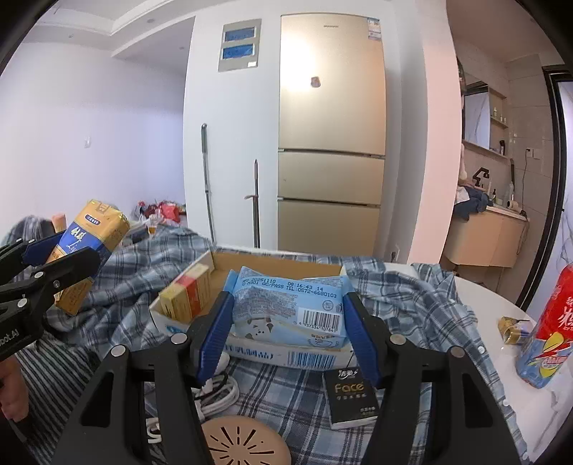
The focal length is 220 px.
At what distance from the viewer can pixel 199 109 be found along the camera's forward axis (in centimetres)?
143.4

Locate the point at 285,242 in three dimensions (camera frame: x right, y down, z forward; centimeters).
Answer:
(0.2, 2.0, 117.0)

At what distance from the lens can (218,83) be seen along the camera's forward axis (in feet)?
4.368

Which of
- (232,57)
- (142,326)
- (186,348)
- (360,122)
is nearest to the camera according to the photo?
(186,348)

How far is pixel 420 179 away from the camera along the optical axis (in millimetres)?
1016

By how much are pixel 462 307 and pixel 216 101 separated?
182.4 cm

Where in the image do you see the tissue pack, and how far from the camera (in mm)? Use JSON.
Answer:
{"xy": [287, 304], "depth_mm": 109}

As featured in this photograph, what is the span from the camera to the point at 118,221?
12.2cm

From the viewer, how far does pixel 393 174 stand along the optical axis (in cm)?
139.4

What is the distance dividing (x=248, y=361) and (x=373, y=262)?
0.332 m

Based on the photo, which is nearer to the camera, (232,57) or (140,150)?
(232,57)

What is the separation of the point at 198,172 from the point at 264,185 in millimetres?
573

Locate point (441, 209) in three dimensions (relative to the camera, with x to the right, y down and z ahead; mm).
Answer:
(875, -166, 1001)

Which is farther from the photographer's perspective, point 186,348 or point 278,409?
point 278,409

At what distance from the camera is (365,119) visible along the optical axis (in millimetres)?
864

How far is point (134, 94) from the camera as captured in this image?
195.3cm

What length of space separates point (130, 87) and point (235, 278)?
11.020 ft

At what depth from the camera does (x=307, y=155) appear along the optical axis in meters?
0.980
